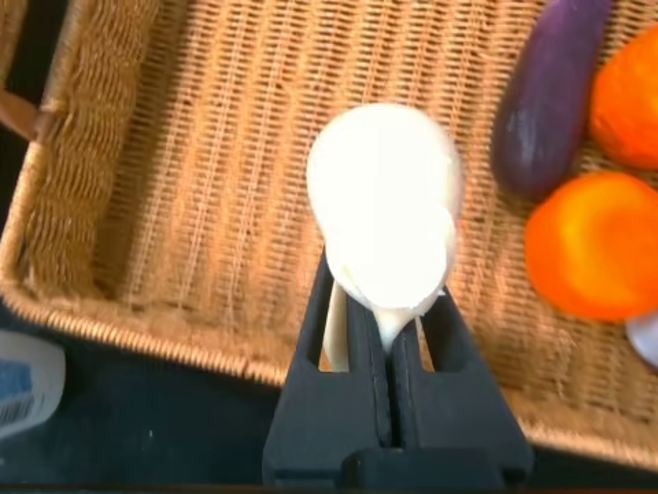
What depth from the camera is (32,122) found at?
0.219 m

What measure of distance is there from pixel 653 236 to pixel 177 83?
0.279 metres

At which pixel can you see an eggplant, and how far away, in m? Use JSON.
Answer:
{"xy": [546, 95], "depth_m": 0.226}

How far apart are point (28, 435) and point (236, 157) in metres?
0.216

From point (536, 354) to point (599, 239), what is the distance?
0.269 ft

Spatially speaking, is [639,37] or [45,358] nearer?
[639,37]

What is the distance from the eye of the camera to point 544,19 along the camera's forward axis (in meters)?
0.241

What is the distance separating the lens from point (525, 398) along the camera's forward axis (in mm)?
238

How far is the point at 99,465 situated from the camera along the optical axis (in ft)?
0.882

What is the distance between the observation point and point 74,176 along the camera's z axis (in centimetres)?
24.7

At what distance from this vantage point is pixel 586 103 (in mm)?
229

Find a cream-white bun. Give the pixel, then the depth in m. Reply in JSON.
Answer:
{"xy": [384, 206], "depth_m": 0.078}

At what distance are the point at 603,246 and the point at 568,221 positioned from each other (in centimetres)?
1.9

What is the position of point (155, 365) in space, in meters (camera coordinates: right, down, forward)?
(-0.107, 0.073, 0.274)

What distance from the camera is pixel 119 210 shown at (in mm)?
281

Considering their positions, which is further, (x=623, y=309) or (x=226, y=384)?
(x=226, y=384)

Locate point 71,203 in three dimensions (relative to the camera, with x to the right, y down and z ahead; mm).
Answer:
(-143, -24, 249)

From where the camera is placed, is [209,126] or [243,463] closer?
[243,463]

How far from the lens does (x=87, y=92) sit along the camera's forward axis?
24.2cm
